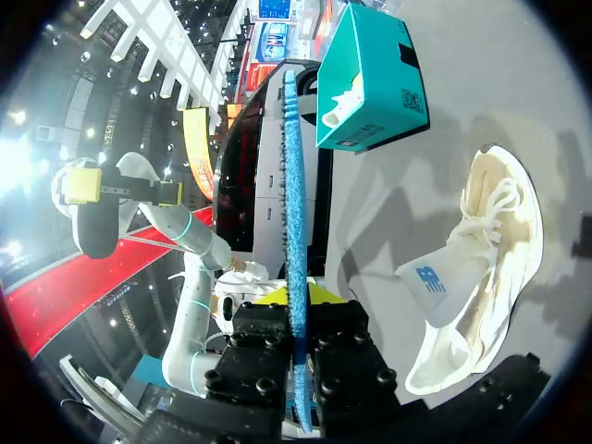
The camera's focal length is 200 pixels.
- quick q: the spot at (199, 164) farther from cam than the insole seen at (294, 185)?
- Yes
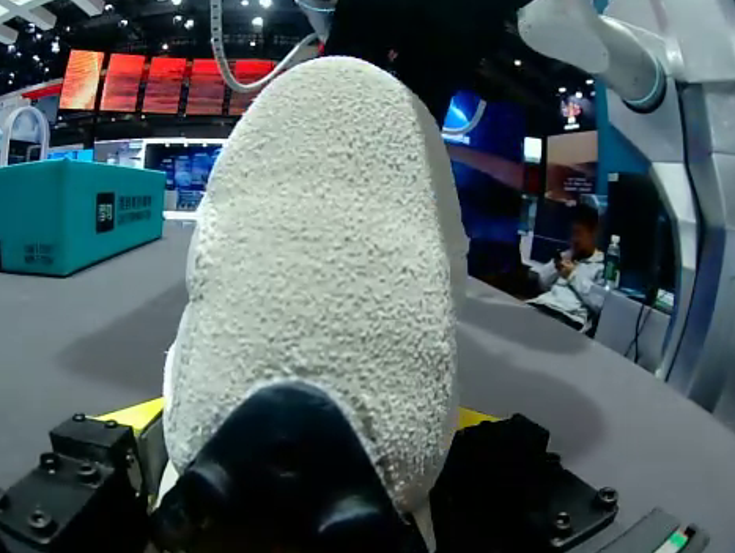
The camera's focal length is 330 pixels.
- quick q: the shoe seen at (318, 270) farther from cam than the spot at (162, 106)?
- No
